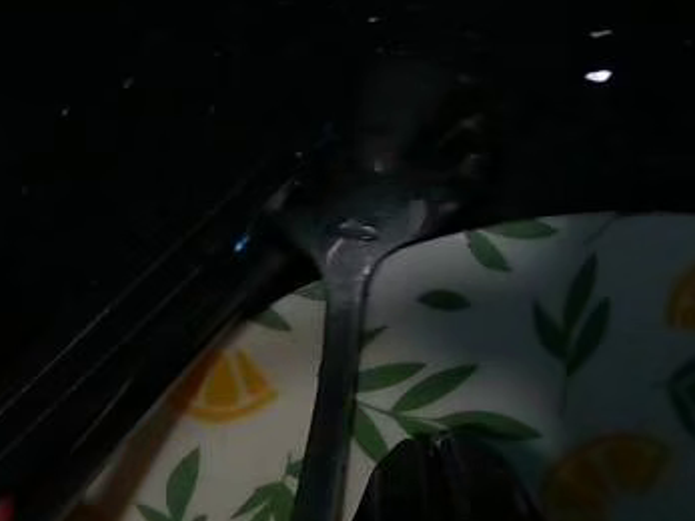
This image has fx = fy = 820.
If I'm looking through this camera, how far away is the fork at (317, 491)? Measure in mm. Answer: The camera is 122 mm from the fork at (317, 491).
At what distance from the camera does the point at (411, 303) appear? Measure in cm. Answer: Roughly 13.7 cm.
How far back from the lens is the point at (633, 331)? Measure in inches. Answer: Approximately 5.0 in.
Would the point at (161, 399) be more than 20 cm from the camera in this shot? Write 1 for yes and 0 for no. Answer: 0
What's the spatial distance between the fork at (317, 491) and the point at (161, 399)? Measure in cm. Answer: It's about 3.2 cm.
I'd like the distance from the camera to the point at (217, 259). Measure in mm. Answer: Estimated at 147 mm.
